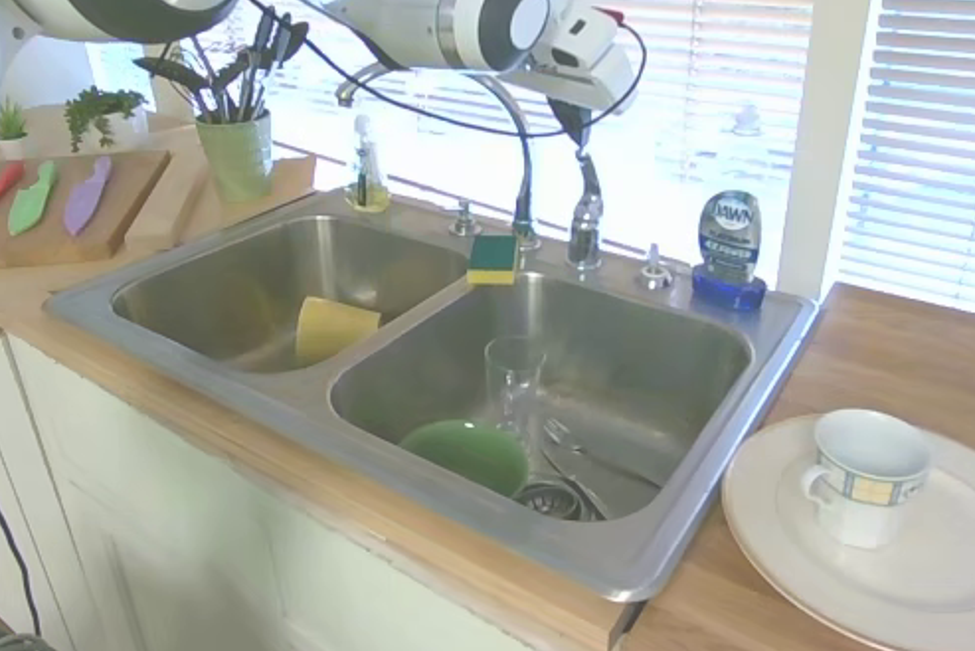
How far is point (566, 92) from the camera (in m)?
0.88
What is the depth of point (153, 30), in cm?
38.1
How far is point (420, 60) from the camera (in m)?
0.76
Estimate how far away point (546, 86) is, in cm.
90.0
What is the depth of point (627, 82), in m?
0.83
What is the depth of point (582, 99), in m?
0.87
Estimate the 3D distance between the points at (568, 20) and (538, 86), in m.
0.12
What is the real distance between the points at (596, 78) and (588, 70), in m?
0.01
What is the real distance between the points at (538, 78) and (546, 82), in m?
0.01
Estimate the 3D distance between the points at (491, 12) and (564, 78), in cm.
18.9
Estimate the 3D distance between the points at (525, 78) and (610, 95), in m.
0.14
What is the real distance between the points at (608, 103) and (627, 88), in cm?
2.7
